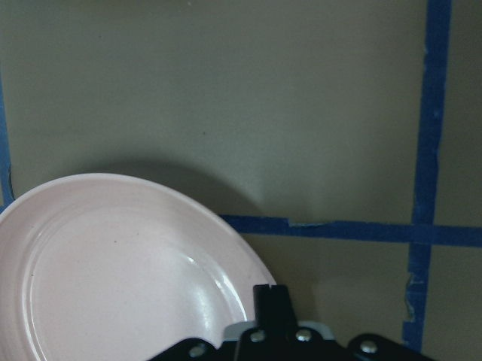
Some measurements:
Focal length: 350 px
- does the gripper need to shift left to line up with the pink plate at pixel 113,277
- Yes
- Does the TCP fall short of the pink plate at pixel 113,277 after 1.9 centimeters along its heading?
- Yes
